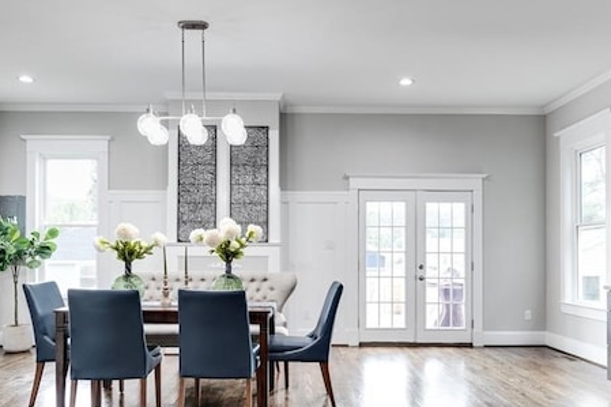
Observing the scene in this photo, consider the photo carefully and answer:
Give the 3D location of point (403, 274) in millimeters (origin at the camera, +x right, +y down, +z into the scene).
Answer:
(1187, 857, 7643)

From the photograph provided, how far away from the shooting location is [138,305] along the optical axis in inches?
151

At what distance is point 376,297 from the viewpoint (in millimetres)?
7645

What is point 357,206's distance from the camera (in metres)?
7.67

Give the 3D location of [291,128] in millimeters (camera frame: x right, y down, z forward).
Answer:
(-161, -904, 7754)

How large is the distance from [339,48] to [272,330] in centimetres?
243

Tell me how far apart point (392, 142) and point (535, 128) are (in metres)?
1.77

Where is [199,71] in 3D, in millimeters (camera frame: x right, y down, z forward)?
(-1031, -1285, 6306)

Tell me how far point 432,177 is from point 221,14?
3.80 meters

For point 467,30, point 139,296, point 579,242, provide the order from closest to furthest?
1. point 139,296
2. point 467,30
3. point 579,242

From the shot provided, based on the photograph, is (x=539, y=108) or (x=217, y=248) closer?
(x=217, y=248)

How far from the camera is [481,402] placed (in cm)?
460

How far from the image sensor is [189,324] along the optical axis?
3875mm

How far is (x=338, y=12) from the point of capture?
463cm

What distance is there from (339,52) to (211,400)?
3.07 metres

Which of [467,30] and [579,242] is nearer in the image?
[467,30]

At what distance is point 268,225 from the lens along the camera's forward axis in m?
7.13

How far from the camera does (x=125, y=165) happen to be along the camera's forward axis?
25.3 feet

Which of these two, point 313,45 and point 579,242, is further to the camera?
point 579,242

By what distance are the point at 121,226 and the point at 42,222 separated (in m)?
3.80

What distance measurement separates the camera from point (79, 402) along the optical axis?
4.75 meters

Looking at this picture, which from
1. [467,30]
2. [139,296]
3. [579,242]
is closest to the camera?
[139,296]

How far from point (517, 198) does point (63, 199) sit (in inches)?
218
